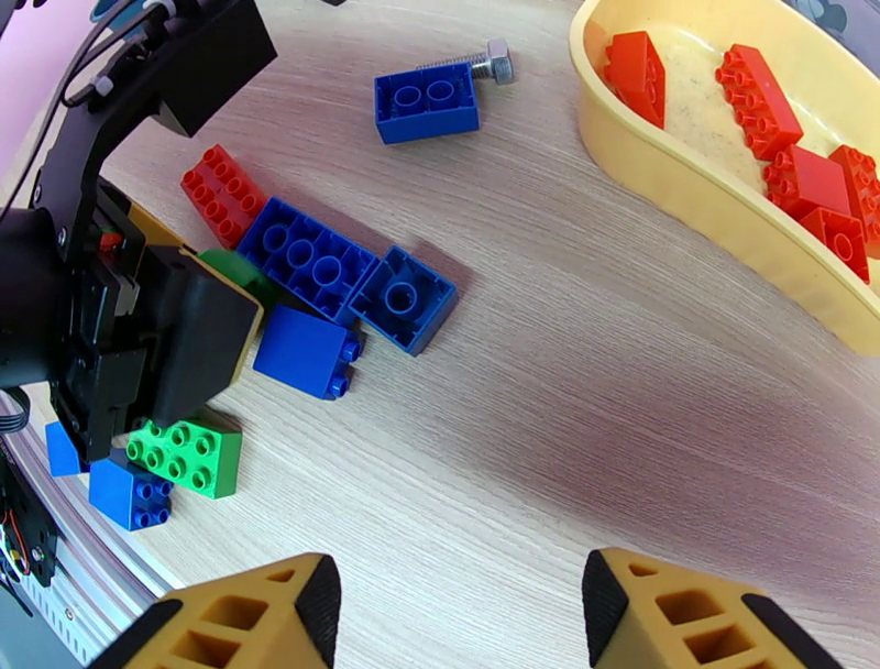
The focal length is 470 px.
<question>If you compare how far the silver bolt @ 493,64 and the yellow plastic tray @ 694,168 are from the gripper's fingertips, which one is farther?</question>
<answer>The silver bolt.</answer>
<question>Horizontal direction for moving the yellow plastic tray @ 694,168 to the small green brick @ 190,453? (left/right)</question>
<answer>Left.</answer>
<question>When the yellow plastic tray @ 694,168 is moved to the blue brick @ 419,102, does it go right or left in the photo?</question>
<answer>Left.</answer>
